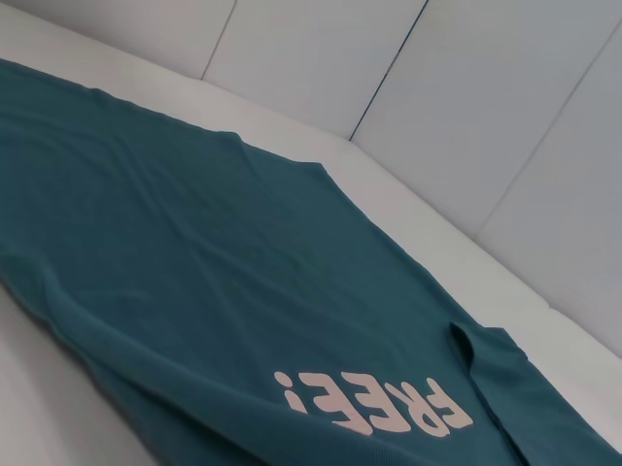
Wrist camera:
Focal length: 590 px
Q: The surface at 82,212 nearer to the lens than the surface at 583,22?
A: Yes.
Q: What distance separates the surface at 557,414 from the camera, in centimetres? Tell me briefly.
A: About 52.6 cm.
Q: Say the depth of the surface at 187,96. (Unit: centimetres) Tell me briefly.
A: About 90.6 cm.
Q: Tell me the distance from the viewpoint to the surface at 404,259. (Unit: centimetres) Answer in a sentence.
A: The camera is 71.4 cm from the surface at 404,259.
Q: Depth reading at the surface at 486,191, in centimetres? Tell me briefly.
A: Around 106.8 cm.
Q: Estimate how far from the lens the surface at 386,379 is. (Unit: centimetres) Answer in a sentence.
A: The depth is 43.8 cm.
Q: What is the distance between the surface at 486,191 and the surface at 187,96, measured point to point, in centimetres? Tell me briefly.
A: ~54.7 cm
